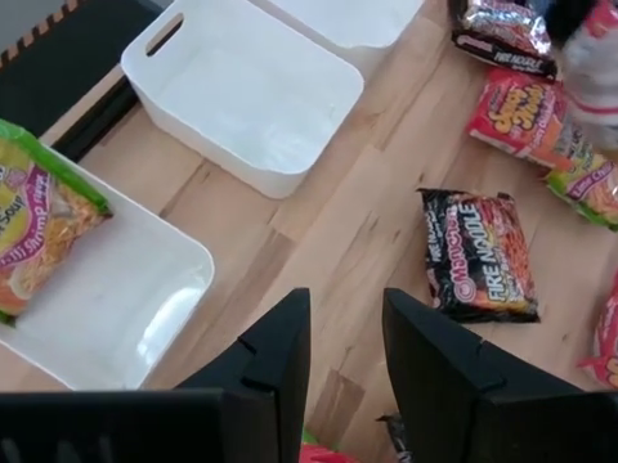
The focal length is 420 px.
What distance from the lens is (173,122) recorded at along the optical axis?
40.1 centimetres

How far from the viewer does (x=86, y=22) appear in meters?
1.197

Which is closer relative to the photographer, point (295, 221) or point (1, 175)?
point (1, 175)

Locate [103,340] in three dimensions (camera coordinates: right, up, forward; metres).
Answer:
(-0.181, -0.096, 0.364)

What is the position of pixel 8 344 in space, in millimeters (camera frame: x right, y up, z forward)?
(-236, -88, 321)

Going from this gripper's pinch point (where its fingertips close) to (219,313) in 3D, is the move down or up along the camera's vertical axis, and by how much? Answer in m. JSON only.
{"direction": "down", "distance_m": 0.058}

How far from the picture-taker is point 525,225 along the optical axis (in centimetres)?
49.0

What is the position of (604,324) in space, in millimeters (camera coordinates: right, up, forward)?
(312, -99, 436)

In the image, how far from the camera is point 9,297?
0.329m

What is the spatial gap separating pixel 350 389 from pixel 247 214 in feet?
0.658

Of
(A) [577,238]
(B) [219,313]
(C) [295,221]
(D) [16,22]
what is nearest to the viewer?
(B) [219,313]

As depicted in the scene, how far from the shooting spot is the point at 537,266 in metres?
0.475

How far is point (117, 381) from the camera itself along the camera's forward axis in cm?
35.7

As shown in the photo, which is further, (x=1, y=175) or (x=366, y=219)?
(x=366, y=219)

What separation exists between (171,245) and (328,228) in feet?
0.533

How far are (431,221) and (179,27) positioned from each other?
0.324 metres

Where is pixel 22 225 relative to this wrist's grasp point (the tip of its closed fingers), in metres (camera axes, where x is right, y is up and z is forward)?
(-0.223, 0.024, 0.197)

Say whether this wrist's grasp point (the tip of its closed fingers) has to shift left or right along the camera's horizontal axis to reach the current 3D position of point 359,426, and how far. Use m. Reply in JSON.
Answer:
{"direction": "right", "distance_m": 0.038}

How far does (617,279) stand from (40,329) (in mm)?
585

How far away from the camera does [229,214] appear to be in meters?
0.428

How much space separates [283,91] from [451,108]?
0.699 ft

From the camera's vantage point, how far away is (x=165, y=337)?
375mm

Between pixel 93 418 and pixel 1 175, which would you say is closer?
pixel 93 418

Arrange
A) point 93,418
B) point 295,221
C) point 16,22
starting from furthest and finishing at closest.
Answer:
point 16,22 > point 295,221 > point 93,418

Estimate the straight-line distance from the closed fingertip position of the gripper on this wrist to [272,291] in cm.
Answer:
30.8

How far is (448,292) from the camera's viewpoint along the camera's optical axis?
40.2cm

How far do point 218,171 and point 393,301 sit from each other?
370 millimetres
